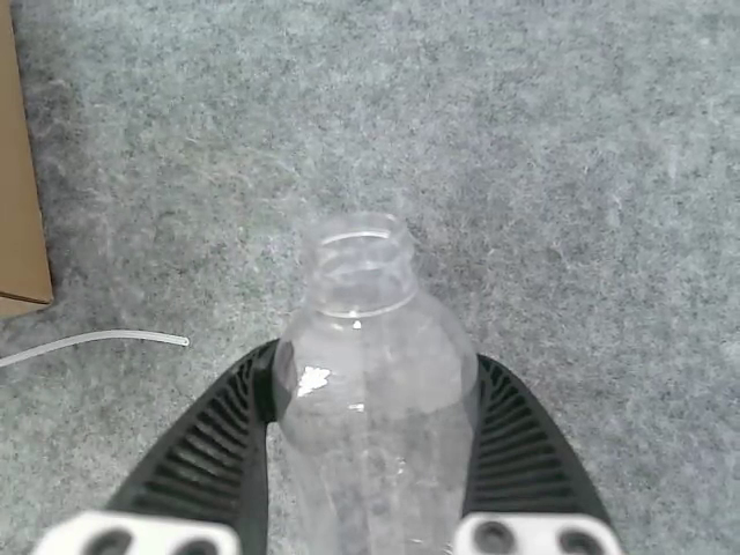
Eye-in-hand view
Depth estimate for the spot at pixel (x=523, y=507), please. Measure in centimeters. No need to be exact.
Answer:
8
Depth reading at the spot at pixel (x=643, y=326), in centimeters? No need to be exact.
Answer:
21
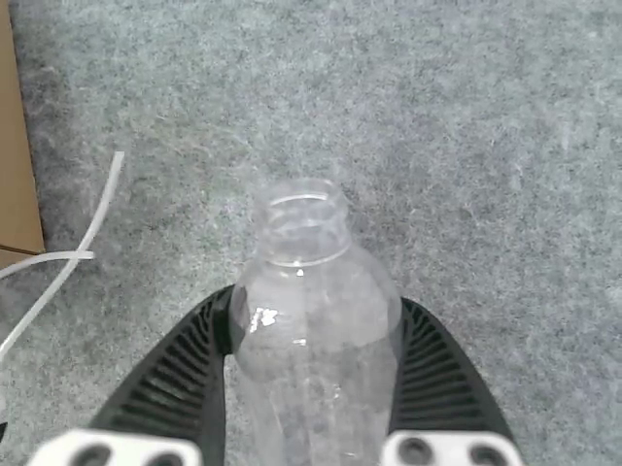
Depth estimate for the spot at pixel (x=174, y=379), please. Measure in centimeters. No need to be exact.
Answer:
9
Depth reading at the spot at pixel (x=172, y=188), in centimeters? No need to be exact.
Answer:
23
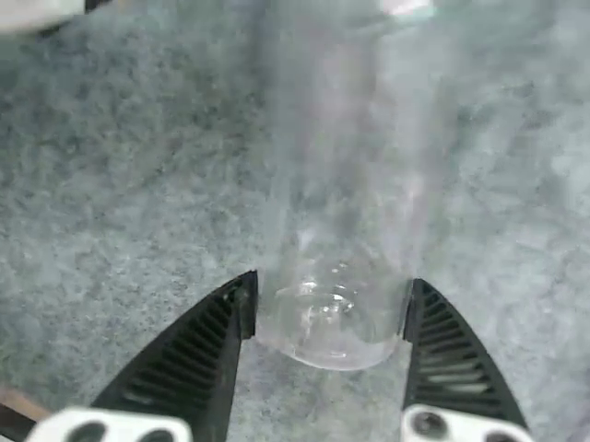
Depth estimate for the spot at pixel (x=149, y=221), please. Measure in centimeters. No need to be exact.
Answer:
14
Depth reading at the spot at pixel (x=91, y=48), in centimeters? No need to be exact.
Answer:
12
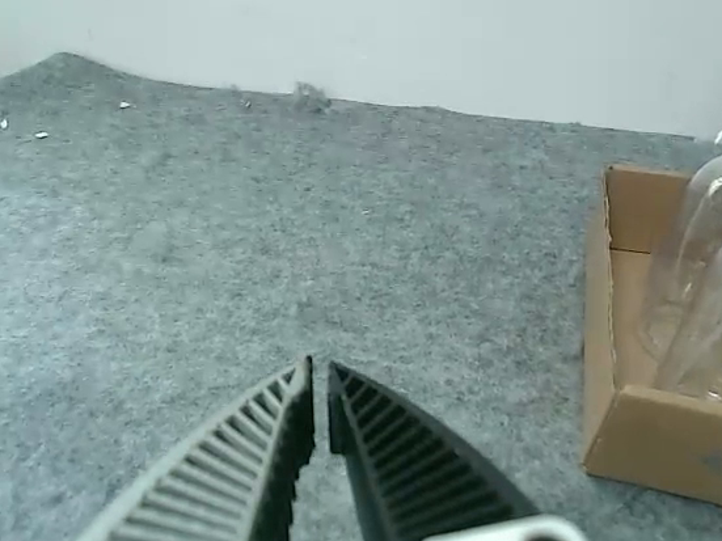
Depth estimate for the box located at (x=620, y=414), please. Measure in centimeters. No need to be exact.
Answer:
20
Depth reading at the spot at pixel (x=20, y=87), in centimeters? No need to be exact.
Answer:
47
